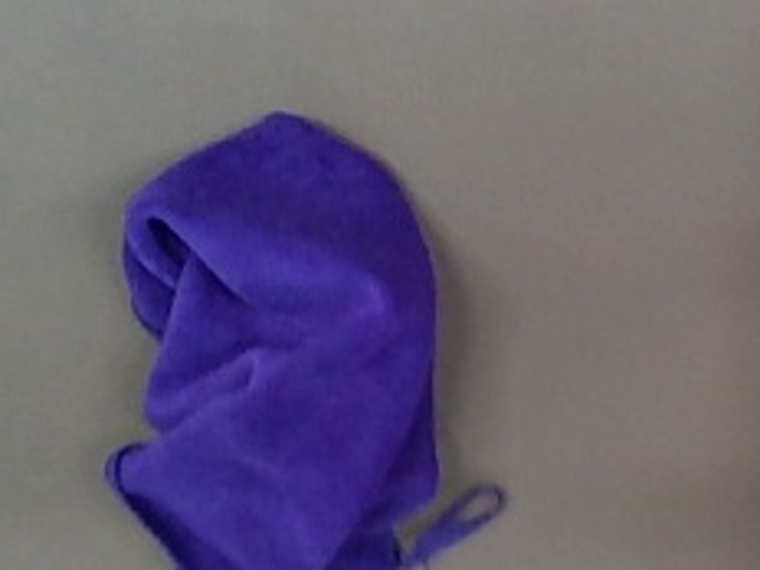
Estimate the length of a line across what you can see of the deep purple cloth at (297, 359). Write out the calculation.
True size ≈ 10.5 cm
Edge pixels: (145, 406), (433, 318)
Size in the image = √((433 − 145)² + (406 − 318)²) = 301 px
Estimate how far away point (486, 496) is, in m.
0.484
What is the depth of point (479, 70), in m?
0.430
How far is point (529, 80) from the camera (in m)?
0.431
